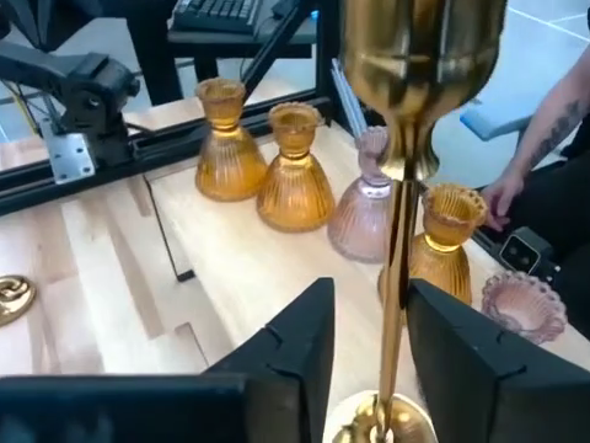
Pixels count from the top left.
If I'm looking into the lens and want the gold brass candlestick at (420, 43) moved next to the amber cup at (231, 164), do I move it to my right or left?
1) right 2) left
1
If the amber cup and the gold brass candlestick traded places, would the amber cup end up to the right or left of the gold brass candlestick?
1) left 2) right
2
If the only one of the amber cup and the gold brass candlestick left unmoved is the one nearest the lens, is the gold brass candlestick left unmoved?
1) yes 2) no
1
